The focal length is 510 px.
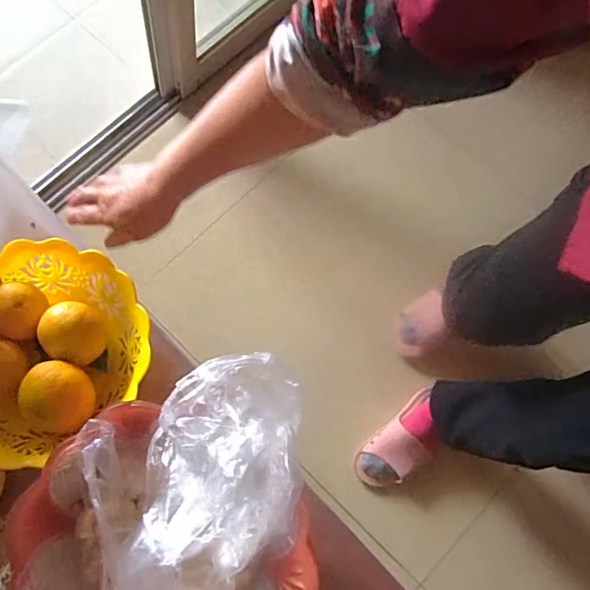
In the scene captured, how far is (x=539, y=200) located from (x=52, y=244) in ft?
3.079

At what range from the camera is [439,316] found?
3.521 ft

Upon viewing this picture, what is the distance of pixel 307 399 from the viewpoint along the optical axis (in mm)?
1104

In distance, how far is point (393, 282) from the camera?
115.1 centimetres

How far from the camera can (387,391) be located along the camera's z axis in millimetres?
1137

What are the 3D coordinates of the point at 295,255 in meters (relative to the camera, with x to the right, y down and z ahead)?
(-0.006, -0.079, 1.094)

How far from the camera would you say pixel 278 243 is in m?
1.074

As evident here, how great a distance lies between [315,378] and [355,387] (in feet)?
0.289

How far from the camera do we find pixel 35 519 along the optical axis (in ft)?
1.376

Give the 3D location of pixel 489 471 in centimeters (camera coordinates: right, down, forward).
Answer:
(36.9, 34.7, 104.2)

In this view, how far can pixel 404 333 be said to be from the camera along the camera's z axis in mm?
1078

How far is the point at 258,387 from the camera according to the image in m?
0.405

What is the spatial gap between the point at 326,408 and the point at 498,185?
56.2 centimetres

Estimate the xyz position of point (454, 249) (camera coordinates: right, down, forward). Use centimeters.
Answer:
(32.3, -8.9, 114.2)

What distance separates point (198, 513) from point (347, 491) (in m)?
0.777

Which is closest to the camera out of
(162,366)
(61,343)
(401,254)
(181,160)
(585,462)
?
(181,160)

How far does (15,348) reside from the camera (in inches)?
20.25

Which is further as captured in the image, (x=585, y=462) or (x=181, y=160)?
(x=585, y=462)

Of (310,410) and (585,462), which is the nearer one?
(585,462)

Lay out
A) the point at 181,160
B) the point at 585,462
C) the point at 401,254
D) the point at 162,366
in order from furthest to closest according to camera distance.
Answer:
1. the point at 401,254
2. the point at 162,366
3. the point at 585,462
4. the point at 181,160

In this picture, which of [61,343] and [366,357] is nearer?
[61,343]

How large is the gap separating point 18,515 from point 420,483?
780 mm

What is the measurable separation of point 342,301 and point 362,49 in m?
0.841
